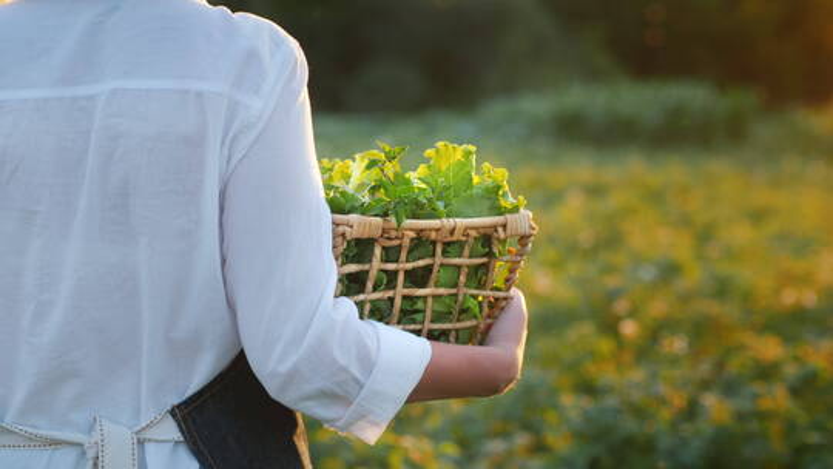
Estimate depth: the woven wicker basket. 183 cm.
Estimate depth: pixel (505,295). 192 cm.
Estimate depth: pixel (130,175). 160 cm.
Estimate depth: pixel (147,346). 165 cm.
